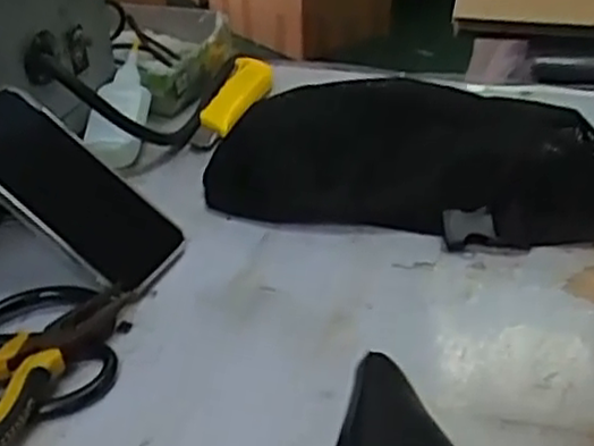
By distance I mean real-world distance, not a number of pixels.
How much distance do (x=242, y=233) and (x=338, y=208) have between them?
0.234 feet

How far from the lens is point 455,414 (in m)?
0.41

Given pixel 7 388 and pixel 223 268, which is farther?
pixel 223 268

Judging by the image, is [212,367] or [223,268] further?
[223,268]

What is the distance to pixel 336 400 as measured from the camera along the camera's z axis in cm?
42.6

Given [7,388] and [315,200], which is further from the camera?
[315,200]

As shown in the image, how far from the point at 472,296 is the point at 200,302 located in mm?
171

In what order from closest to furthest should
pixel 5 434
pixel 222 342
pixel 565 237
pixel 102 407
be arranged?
pixel 5 434 < pixel 102 407 < pixel 222 342 < pixel 565 237

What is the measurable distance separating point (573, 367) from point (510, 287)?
0.242 feet

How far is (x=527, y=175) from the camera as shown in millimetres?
538

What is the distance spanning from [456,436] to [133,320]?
0.21m

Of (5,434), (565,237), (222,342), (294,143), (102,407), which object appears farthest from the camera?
(294,143)

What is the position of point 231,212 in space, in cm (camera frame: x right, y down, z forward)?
(-4.8, -0.8, 58.5)

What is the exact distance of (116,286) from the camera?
0.48m

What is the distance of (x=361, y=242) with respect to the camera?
1.792 ft

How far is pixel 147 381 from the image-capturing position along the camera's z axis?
445mm

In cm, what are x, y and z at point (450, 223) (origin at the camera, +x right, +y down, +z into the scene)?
(10.3, 0.0, 54.0)

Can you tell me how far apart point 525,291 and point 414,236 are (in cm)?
8.6

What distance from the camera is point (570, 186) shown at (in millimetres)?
546

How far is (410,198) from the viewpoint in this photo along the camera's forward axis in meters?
0.56

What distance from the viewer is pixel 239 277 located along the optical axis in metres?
0.53

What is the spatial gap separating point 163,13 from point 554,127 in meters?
0.46

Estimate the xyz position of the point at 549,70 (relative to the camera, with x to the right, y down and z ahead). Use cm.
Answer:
(24.1, -14.6, 77.3)
